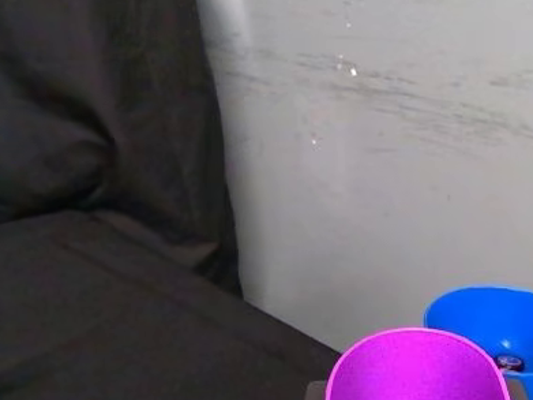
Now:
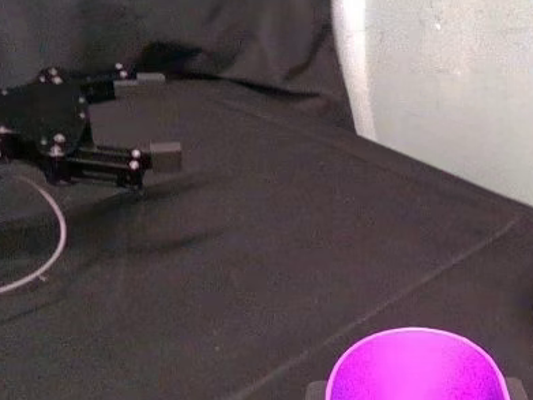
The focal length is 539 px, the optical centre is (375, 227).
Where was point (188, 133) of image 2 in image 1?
[20, 298]
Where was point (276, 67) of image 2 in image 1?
[138, 198]
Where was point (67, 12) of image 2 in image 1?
out of view
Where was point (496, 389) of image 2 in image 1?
on the gripper
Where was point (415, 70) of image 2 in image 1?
[296, 183]
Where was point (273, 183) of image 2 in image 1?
[105, 372]
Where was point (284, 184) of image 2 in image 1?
[117, 373]
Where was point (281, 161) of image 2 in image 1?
[122, 335]
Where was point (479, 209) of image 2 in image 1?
hidden
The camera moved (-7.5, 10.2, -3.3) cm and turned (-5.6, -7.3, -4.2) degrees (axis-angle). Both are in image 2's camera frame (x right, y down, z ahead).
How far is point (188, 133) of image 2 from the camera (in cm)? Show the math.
In image 1: (20, 298)
Lens distortion: small
With the camera's turn undone = (20, 298) rotated by (5.6, 7.3, 4.2) degrees = (111, 220)
Disparity in y = 220 - 133 = 87 px
Pixels from centre = 220 - 227 = -7 px
Depth = (focal length · move down - pixels from centre · move ahead) / disparity = (539 · 10.2 - (-7) · (-3.3)) / 87 = (5497.8 - 23.1) / 87 = 5474.7 / 87 = 62.9 cm
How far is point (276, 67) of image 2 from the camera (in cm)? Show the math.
In image 1: (138, 198)
Lens distortion: small
With the camera's turn undone = (138, 198) rotated by (5.6, 7.3, 4.2) degrees = (218, 133)
Disparity in y = 133 - 67 = 66 px
Pixels from centre = 133 - 227 = -94 px
Depth = (focal length · move down - pixels from centre · move ahead) / disparity = (539 · 10.2 - (-94) · (-3.3)) / 66 = (5497.8 - 310.2) / 66 = 5187.6 / 66 = 78.6 cm
